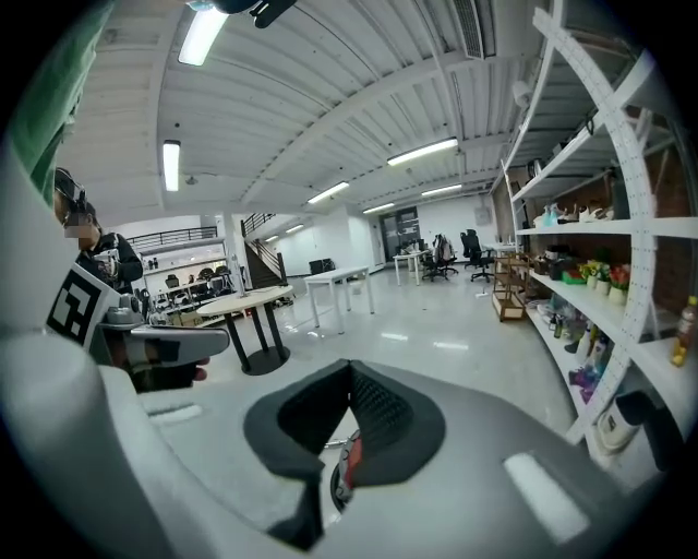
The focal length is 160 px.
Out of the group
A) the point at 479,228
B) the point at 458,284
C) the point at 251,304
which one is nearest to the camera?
the point at 251,304

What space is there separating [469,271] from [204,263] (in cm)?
679.6

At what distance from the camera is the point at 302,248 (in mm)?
5831

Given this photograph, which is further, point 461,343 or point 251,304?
point 461,343

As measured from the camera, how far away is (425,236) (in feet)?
17.645

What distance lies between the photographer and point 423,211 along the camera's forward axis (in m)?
5.217

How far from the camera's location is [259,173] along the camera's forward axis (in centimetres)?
262.3

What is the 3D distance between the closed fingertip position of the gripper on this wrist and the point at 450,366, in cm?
144.5

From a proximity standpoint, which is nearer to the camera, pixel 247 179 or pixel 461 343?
pixel 461 343

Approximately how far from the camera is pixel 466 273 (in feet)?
13.362

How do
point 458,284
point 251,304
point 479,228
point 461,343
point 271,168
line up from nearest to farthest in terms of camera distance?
point 251,304, point 461,343, point 271,168, point 458,284, point 479,228

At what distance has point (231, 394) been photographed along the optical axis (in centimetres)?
106.5

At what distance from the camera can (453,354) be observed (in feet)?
4.059

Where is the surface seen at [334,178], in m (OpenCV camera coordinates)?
(-0.383, -2.416, 3.563)

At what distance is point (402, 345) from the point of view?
155.3 centimetres

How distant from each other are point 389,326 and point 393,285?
7.567 feet

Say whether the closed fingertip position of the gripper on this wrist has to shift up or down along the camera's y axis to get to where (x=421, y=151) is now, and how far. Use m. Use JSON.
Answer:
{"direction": "up", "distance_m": 2.104}

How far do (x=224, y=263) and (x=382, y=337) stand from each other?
12.872 ft

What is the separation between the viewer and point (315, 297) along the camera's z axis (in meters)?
4.200

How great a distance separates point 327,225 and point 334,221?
0.314 meters

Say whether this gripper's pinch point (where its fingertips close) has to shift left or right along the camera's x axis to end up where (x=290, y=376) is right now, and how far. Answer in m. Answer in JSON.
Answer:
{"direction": "left", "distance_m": 0.538}

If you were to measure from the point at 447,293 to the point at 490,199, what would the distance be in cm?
424.4

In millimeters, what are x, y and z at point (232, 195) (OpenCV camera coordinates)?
(-2802, -1984, 3170)

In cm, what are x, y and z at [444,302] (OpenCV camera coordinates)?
(152.0, 38.7, 241.7)

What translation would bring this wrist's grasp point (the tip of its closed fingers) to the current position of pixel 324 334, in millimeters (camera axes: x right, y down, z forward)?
(-335, 685, 1987)

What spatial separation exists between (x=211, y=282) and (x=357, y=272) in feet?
10.414

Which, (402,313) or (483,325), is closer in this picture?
(483,325)
